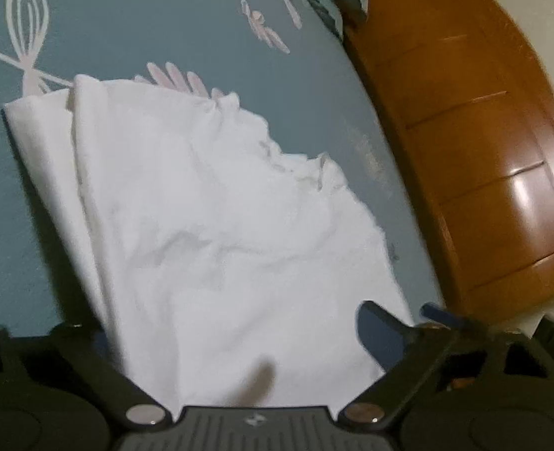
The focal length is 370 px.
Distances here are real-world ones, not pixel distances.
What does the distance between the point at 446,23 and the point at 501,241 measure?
810 mm

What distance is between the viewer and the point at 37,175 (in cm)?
8.9

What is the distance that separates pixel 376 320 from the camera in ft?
0.402

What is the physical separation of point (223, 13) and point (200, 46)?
0.321 feet

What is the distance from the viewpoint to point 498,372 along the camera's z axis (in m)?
0.071

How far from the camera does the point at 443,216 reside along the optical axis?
983 millimetres

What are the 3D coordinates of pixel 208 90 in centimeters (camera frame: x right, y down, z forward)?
(-4.3, -8.5, 21.7)

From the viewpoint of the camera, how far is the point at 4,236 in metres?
0.081

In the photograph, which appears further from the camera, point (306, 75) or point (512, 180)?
point (512, 180)

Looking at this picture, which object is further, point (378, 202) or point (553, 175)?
point (553, 175)

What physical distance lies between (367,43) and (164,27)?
1.217m

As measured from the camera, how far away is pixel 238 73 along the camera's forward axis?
10.77 inches

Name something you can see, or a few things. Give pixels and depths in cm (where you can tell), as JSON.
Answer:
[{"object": "white garment", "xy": [208, 220]}, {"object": "wooden headboard", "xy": [484, 129], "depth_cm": 98.2}]

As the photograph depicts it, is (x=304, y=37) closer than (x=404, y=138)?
Yes

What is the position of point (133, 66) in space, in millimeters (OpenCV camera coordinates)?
(-70, -78, 158)

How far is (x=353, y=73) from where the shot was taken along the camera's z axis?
41.86 inches

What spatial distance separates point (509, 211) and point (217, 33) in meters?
0.972

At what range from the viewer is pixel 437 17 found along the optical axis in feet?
3.684
